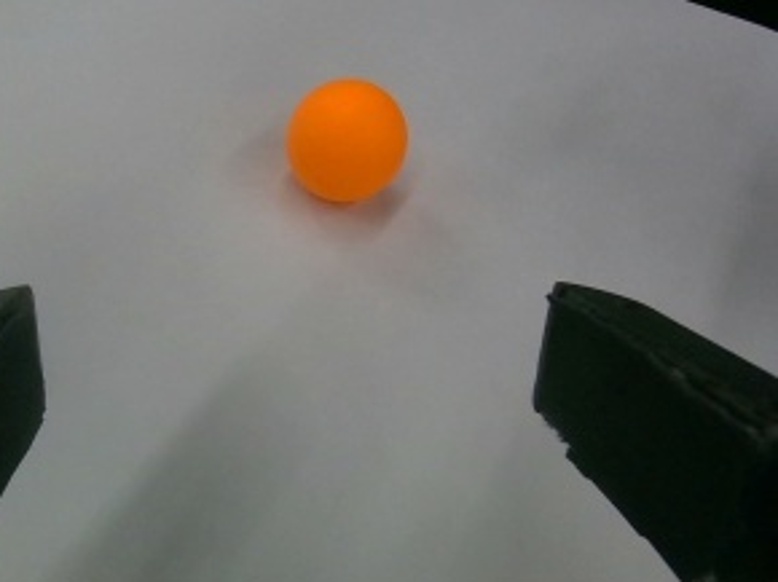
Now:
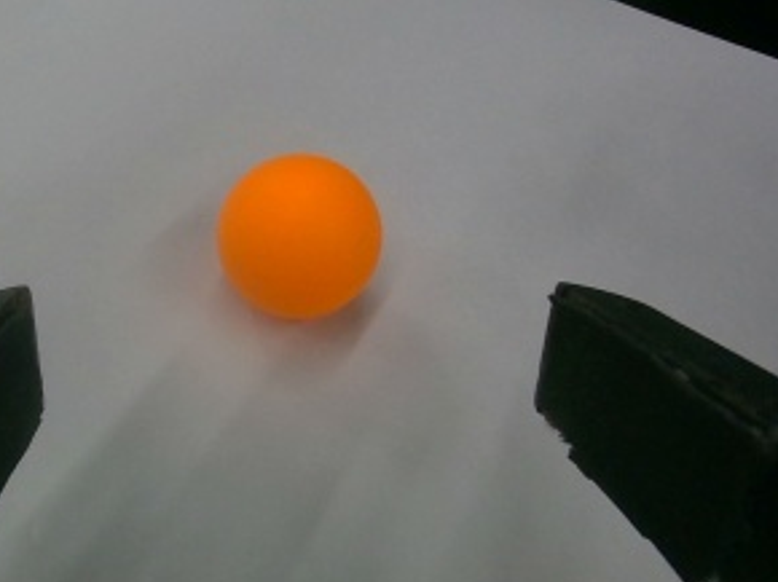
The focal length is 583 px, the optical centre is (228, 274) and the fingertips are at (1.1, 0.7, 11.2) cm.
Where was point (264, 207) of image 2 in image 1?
[322, 117]
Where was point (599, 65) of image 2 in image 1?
[596, 29]
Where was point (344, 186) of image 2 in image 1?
[381, 102]
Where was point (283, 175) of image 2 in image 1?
[336, 95]
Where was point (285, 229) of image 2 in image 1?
[338, 131]
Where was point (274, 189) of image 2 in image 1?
[330, 104]
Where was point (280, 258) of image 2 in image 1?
[333, 152]
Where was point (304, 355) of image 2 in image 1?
[349, 231]
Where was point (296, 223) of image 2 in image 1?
[346, 127]
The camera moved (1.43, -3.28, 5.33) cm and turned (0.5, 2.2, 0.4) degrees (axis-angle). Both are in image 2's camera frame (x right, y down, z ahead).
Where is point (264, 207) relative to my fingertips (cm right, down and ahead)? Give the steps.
Same point in image 1: (322, 117)
Lens distortion: small
Corrected for the turn = (322, 117) rotated by (-0.5, -2.2, -0.4) degrees = (298, 123)
Disparity in y = 123 - 207 = -84 px
Pixels from centre = 123 - 274 = -151 px
Depth = (focal length × move down - pixels from centre × move ahead) / disparity = (583 × (-3.28) - (-151) × 5.33) / (-84) = (-1912.24 - (-804.83)) / (-84) = -1107.41 / (-84) = 13.2 cm
Right of the camera = (x - centre x) × depth / focal length = (264 - 228) × 13.2 / 583 = 0.8 cm
Down from the camera = (y - centre y) × depth / focal length = (207 - 274) × 13.2 / 583 = -1.5 cm
From the fingertips = (right, down, depth) - fingertips = (0.8, -1.5, 13.2) - (1.1, 0.7, 11.2) = (-0.3, -2.2, 2.0) cm
Between the fingers? no
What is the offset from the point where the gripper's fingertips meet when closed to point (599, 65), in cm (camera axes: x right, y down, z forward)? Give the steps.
Same point in image 1: (596, 29)
Lens distortion: small
Corrected for the turn = (596, 29) rotated by (-0.5, -2.2, -0.4) degrees = (563, 38)
Disparity in x = 563 - 599 = -36 px
Pixels from centre = 563 - 228 = 335 px
Depth = (focal length × move right - pixels from centre × move ahead) / disparity = (583 × 1.43 - 335 × 5.33) / (-36) = (833.69 - 1785.55) / (-36) = -951.86 / (-36) = 26.4 cm
Right of the camera ≈ 17.0 cm
Down from the camera ≈ -9.6 cm
From the fingertips = (right, down, depth) - fingertips = (17.0, -9.6, 26.4) - (1.1, 0.7, 11.2) = (15.9, -10.3, 15.2) cm
Between the fingers? no
